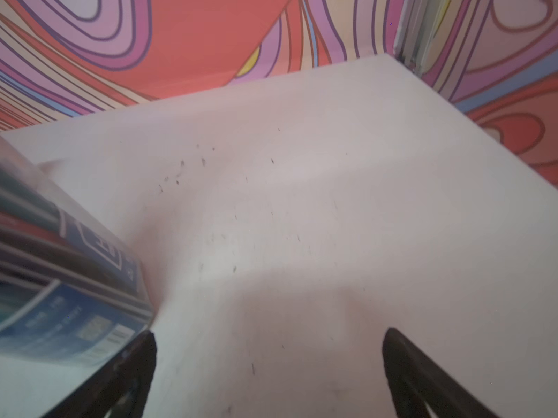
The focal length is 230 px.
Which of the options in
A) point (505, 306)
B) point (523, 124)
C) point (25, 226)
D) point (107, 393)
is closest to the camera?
point (107, 393)

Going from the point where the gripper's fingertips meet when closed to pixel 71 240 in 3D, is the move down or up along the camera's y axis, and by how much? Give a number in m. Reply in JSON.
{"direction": "up", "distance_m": 0.037}

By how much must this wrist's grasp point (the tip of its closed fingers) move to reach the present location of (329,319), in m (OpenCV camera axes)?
(0.033, 0.012, 0.049)

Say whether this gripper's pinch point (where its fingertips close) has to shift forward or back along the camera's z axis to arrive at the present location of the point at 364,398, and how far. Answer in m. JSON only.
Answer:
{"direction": "forward", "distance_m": 0.025}

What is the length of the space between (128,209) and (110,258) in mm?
99

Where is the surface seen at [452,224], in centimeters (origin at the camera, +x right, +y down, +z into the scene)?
(12.6, 1.0, 17.6)

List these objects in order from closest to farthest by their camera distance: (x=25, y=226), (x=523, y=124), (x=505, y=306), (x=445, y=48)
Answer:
(x=25, y=226) < (x=505, y=306) < (x=523, y=124) < (x=445, y=48)

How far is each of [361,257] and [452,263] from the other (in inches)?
2.26

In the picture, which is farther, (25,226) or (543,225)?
(543,225)

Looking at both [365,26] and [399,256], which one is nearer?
[399,256]

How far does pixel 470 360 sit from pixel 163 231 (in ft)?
0.71

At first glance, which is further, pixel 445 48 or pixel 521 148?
pixel 445 48

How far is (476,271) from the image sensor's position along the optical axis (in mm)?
154

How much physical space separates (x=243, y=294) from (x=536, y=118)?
12.85 inches

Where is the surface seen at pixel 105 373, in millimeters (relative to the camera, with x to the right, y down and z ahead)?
(-53, 47, 70)

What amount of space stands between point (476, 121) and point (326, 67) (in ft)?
0.69

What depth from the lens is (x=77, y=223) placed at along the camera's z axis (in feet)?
0.38

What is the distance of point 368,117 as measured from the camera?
0.879ft

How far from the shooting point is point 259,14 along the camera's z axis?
12.96 inches

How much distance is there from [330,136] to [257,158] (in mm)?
81

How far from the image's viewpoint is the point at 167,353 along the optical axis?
139 mm

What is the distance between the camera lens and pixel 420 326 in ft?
0.45

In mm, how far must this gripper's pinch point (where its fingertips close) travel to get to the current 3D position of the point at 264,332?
52

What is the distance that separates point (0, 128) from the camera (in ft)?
1.22

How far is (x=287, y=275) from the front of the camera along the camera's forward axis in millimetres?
163

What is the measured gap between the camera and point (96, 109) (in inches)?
14.65

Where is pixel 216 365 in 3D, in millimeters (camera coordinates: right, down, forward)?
(-37, 85, 134)
